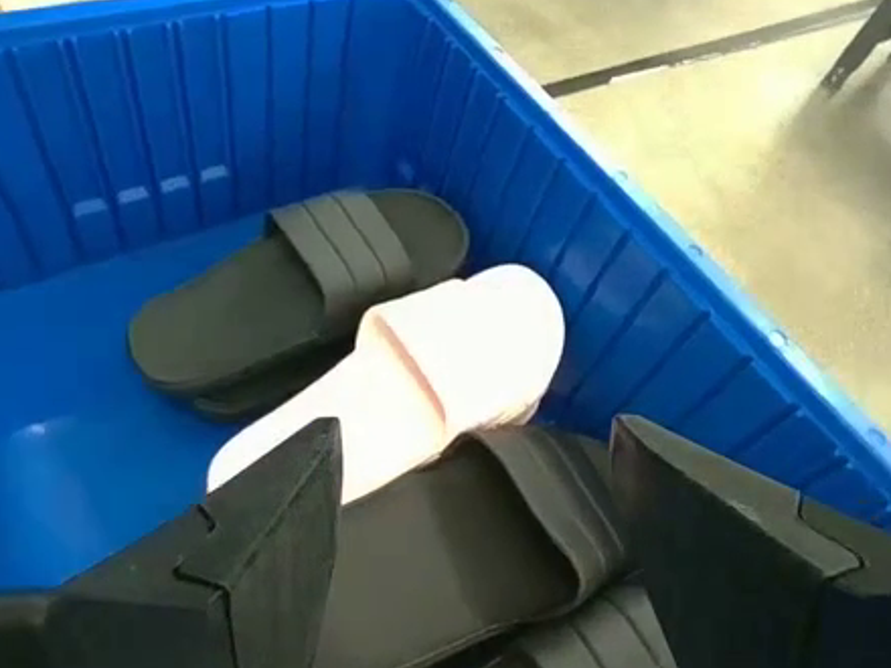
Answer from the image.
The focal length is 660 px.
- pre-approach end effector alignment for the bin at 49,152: 10.4 inches left / 0.5 inches up
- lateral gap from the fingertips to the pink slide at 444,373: 0.1 inches left
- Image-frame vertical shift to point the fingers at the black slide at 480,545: down
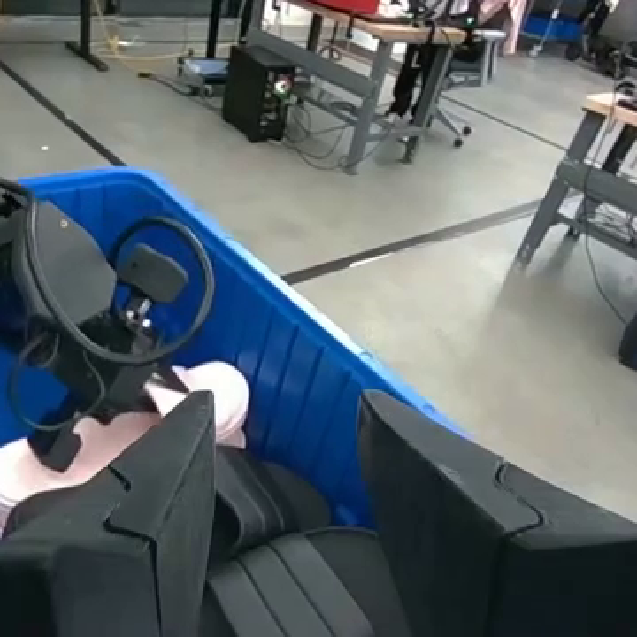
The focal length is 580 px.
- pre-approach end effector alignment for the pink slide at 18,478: 7.4 inches left / 8.7 inches down
